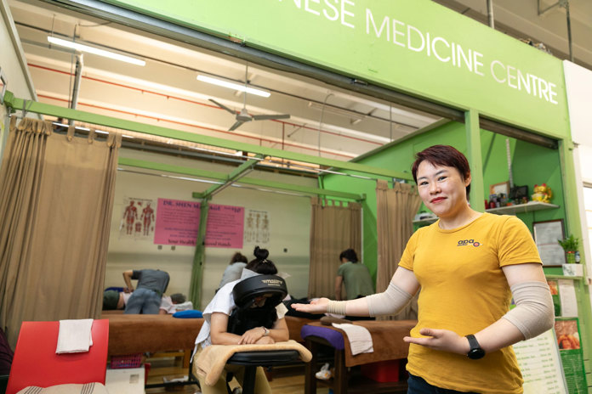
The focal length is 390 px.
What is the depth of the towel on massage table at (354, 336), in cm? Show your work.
Endpoints: (332, 323), (373, 351)
Actual span ≈ 43.1 cm
Span in pixels = √((373 − 332)² + (351 − 323)²) = 50 px
Depth = focal length × actual span / span in pixels = 390 × 43.1 / 50 = 336.2 cm
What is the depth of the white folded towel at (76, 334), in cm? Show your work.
Endpoints: (56, 342), (92, 342)
Actual span ≈ 21.5 cm
Span in pixels = 92 − 56 = 36 px
Depth = focal length × actual span / span in pixels = 390 × 21.5 / 36 = 232.9 cm
